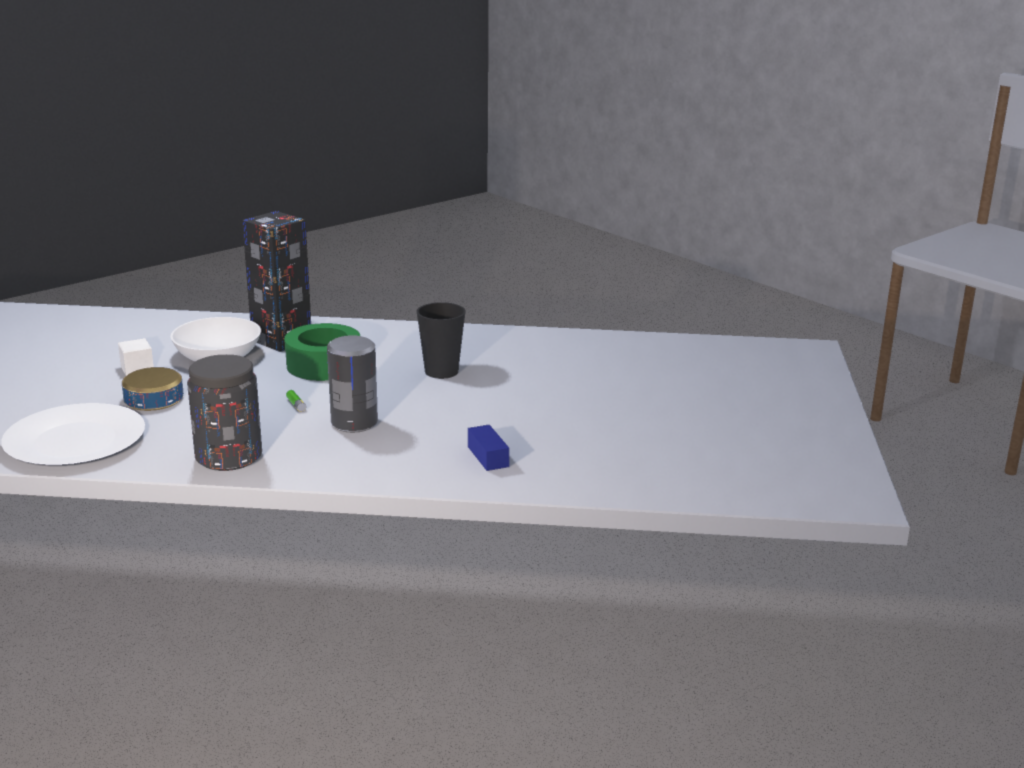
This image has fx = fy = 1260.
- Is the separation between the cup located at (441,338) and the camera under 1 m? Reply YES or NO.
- NO
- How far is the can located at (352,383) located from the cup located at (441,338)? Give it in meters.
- Measured point to point, the can located at (352,383) and the cup located at (441,338) are 0.21 m apart.
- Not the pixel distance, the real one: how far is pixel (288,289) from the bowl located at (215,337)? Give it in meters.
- In the real scene, pixel (288,289) and the bowl located at (215,337) are separated by 0.15 m, point to point.
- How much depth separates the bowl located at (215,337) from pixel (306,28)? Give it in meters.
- The depth of pixel (306,28) exceeds that of the bowl located at (215,337) by 2.39 m.
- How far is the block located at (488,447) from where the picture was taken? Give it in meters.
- From where the picture was taken, the block located at (488,447) is about 1.65 m away.
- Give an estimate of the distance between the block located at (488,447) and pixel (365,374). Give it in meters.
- Measured point to point, the block located at (488,447) and pixel (365,374) are 0.20 m apart.
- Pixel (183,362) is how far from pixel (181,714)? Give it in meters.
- Pixel (183,362) lies at a distance from pixel (181,714) of about 0.65 m.
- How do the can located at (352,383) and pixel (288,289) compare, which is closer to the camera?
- Between pixel (288,289) and the can located at (352,383), the nearer to the camera turns out to be the can located at (352,383).
